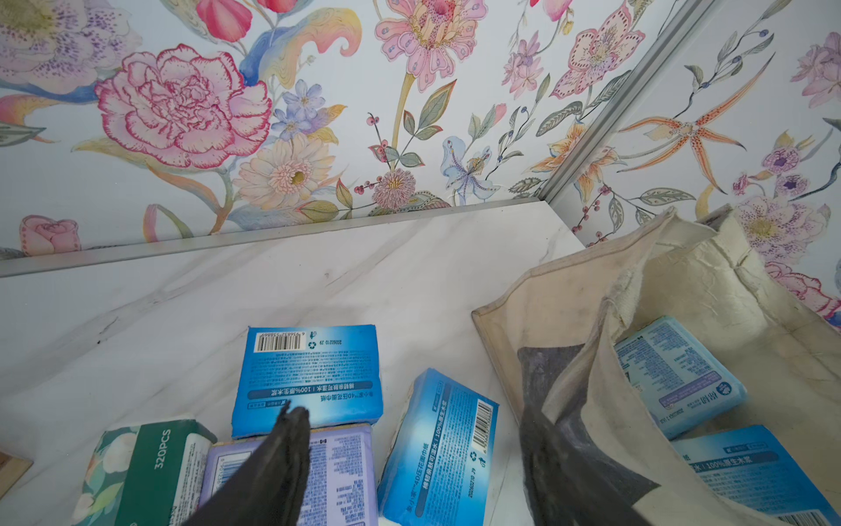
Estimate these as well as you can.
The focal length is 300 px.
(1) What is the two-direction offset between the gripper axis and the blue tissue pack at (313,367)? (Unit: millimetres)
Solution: left 101 mm and down 134 mm
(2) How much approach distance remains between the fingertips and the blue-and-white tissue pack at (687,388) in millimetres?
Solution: about 165 mm
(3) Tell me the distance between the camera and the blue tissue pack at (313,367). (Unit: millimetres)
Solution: about 289 mm
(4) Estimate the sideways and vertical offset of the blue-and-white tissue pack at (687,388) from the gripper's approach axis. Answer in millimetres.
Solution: right 298 mm and down 179 mm
